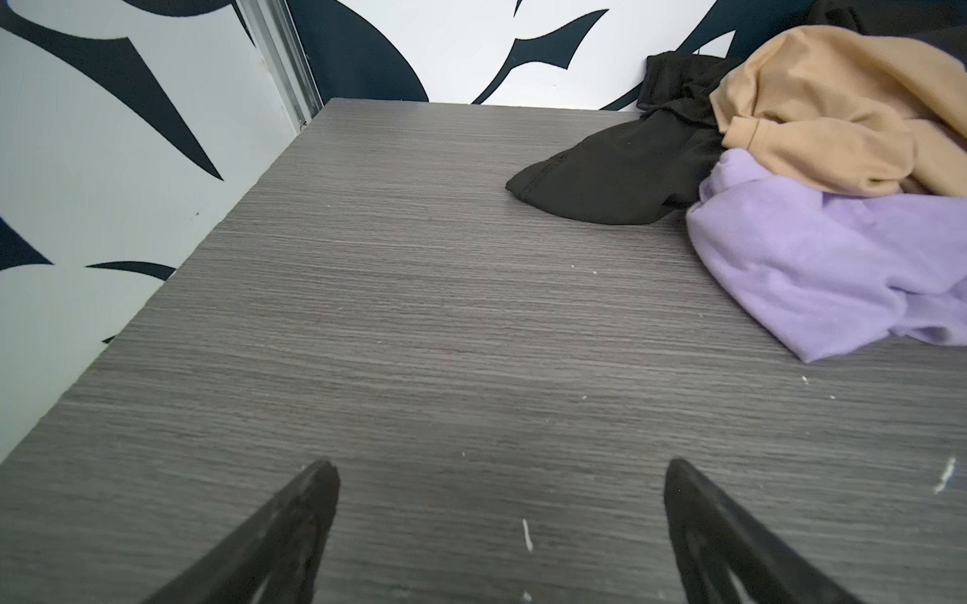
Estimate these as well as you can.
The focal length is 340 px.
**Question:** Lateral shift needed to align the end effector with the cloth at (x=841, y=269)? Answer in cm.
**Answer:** right 18.4

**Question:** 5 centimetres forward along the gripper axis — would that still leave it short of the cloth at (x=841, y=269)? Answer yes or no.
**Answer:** yes

